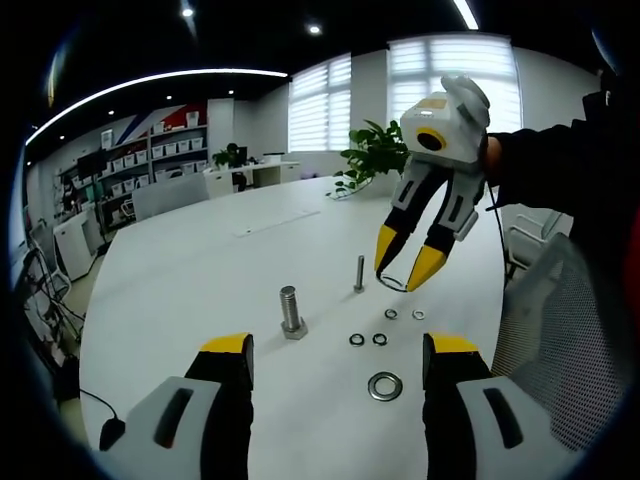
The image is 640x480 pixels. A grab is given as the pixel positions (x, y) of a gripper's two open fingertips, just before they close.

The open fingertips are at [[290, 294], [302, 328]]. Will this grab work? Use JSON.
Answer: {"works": true}

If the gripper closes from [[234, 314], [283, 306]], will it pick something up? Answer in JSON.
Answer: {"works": false, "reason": "finger_hits_object"}

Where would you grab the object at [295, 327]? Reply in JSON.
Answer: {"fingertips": [[275, 302], [307, 322]]}

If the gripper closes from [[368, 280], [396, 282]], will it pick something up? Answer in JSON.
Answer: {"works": false, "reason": "misses"}

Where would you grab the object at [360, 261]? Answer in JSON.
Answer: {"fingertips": [[345, 273], [373, 274]]}

